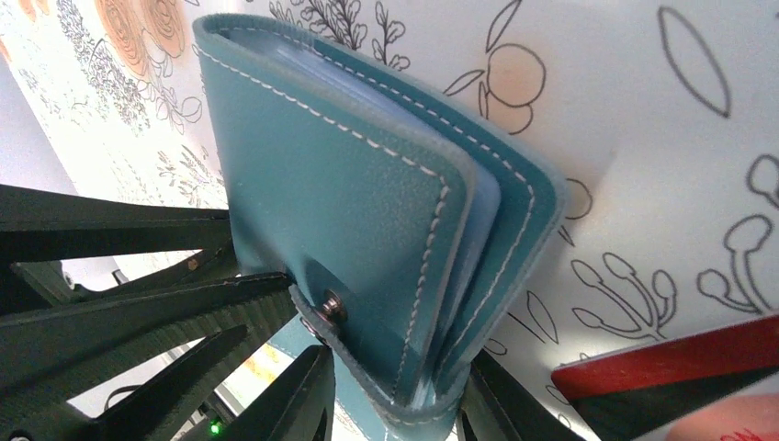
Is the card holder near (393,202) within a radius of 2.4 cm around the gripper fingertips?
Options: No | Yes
No
